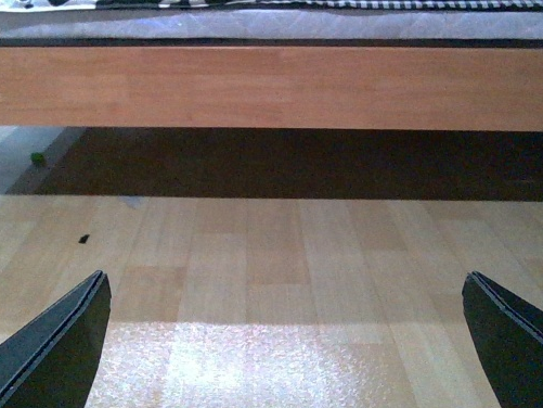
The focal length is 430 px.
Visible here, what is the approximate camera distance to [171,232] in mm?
986

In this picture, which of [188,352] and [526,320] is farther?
[188,352]

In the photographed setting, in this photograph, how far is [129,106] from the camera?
87.3cm

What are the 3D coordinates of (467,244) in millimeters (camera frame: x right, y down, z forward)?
(436, 90, 983)

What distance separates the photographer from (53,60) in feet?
2.631

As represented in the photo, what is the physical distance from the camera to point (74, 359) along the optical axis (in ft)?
0.271

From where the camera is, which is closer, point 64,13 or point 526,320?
point 526,320

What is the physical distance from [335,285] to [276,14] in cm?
54.2

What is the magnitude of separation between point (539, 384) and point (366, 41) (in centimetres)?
87.0

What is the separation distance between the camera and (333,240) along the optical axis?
0.985 meters

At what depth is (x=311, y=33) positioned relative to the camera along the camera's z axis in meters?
0.843

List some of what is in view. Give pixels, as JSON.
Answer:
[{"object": "rail", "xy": [248, 86]}]

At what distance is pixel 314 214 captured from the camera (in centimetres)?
105.9

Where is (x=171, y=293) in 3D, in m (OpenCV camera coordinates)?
(-0.194, 0.173, 0.834)

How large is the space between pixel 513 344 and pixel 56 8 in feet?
3.091

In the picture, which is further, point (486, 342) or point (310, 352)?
point (310, 352)

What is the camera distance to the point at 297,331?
769 mm

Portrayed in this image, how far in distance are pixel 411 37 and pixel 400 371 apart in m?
0.623
